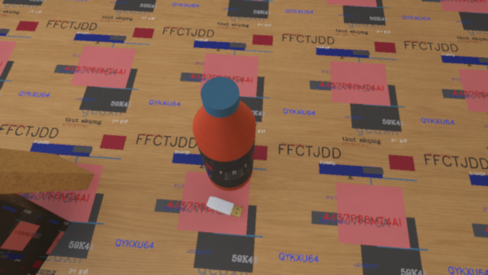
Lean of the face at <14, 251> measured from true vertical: 0°
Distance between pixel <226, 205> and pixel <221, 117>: 165 mm
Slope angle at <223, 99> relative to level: 0°
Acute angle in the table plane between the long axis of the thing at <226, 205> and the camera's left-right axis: 20°
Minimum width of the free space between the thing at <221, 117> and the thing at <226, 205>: 12 mm
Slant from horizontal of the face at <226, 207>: 1°
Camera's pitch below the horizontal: 66°
